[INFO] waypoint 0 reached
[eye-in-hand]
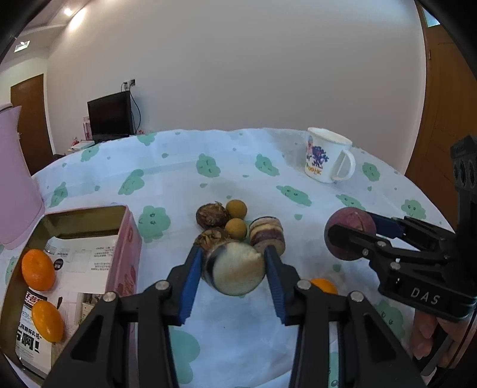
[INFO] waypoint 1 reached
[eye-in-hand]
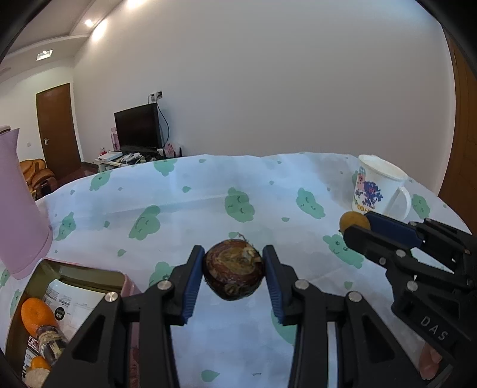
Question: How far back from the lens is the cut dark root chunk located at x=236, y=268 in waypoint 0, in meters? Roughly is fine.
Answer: 0.10

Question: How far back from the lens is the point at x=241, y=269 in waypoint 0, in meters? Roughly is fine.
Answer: 0.10

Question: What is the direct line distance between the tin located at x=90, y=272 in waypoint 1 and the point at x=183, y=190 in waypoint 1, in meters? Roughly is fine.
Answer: 0.19

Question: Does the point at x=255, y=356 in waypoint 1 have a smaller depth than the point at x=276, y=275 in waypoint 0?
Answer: No

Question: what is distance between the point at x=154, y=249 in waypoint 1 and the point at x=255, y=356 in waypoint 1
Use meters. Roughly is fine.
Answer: 0.17

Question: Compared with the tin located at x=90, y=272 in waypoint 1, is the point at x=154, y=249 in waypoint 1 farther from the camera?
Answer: Yes

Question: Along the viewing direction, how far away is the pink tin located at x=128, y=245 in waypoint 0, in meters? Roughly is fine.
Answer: 0.15

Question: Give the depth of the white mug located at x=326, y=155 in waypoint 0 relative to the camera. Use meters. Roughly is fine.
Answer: 0.31

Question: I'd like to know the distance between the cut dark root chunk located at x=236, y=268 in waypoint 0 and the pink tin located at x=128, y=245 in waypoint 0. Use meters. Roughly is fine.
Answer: 0.11

